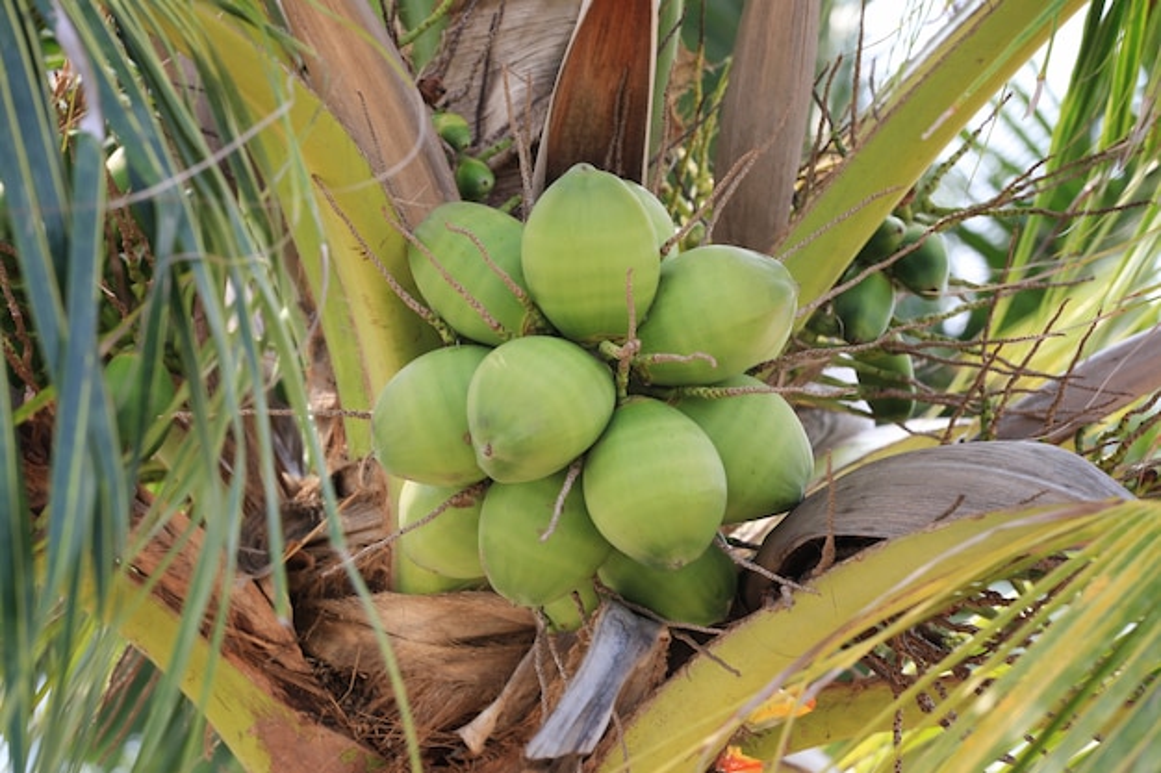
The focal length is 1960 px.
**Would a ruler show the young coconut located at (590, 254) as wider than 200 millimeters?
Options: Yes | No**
No

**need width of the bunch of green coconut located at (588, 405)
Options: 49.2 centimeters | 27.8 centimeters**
49.2 centimeters

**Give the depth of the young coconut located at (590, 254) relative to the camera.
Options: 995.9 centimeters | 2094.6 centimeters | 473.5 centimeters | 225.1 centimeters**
225.1 centimeters

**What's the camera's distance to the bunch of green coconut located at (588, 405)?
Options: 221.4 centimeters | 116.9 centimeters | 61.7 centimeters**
221.4 centimeters

